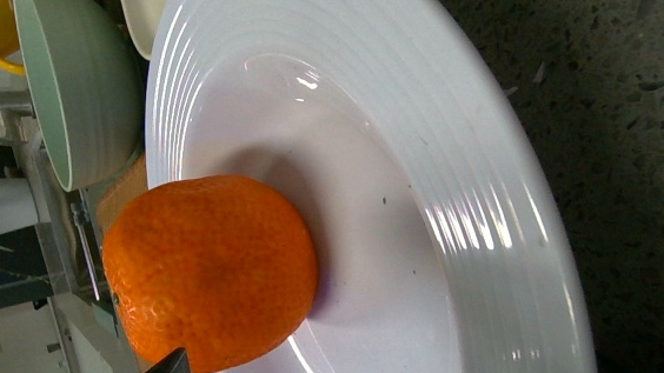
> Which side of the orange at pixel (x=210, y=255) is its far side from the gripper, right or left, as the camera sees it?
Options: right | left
left
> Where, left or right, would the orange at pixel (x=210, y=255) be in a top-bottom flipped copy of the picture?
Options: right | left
left
